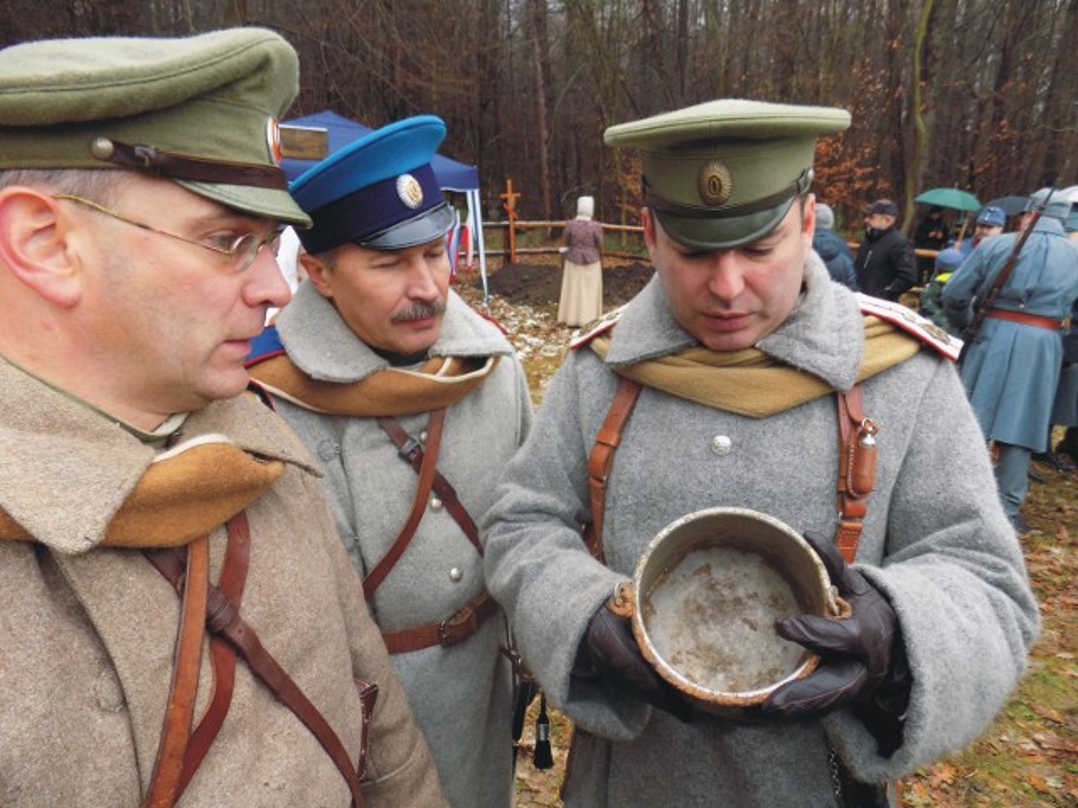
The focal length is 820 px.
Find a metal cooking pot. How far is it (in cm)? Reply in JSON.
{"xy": [726, 606], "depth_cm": 83.3}
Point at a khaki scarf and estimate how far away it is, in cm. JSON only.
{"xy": [757, 372], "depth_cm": 87.5}
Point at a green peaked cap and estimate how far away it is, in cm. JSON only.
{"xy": [726, 165], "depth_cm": 83.6}
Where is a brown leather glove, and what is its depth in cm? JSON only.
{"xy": [844, 648], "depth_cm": 67.6}
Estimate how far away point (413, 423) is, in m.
1.16
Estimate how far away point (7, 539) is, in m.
0.60
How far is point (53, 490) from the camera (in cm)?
59.2
